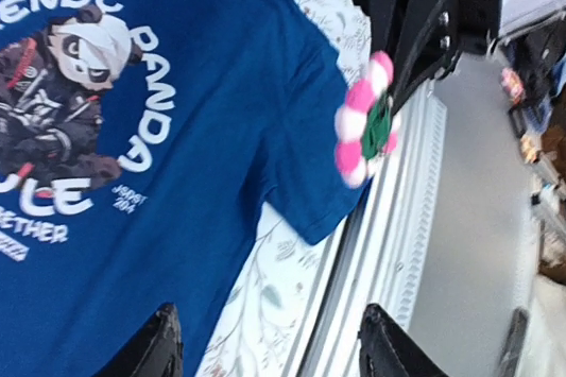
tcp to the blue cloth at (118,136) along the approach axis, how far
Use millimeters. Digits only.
208
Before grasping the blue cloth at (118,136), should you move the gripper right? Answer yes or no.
no
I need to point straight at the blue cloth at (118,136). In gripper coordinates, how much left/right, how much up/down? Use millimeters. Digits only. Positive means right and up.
[-133, -39]
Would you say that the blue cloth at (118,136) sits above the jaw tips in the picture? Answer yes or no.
yes
